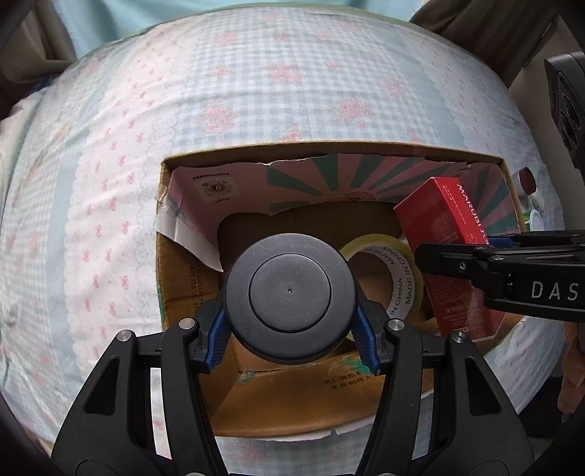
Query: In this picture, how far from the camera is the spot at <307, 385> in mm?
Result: 137 mm
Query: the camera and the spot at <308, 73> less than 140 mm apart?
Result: no
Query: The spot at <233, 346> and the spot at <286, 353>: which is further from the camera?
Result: the spot at <233, 346>
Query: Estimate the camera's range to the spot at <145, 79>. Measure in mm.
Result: 256 mm
